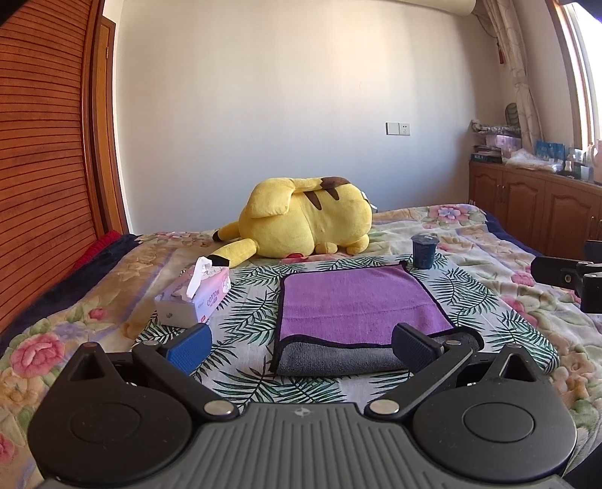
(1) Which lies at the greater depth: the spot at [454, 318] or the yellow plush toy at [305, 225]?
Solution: the yellow plush toy at [305, 225]
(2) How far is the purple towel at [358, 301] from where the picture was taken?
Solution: 48.9 cm
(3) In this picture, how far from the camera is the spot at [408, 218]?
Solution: 102.9 cm
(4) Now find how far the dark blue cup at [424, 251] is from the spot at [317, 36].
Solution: 159.9 cm
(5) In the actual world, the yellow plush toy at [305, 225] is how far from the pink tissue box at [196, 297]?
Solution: 40.0 cm
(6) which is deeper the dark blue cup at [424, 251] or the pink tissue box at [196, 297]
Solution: the dark blue cup
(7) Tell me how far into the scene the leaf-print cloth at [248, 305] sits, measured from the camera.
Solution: 50.9 cm
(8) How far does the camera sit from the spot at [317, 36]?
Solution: 134.8 cm
